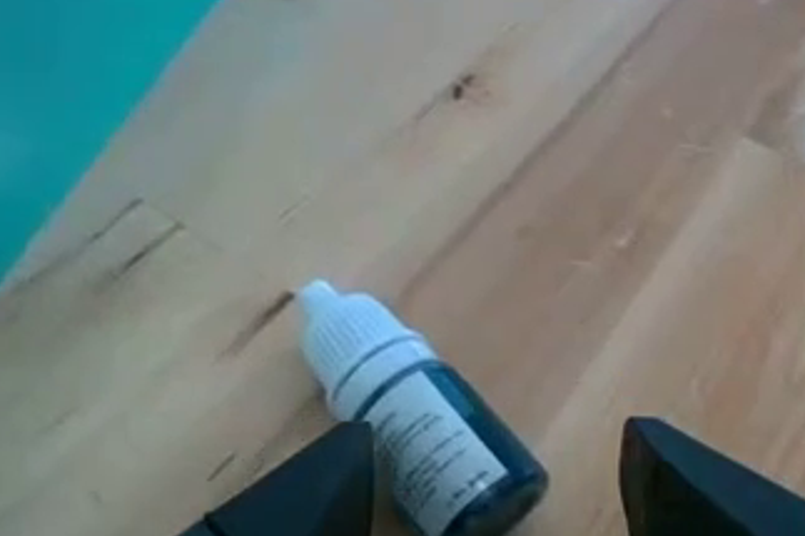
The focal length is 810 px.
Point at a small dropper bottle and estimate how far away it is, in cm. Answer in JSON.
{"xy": [464, 469], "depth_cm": 10.4}
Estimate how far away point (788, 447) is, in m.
0.133
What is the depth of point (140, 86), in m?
0.169
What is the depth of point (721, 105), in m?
0.190
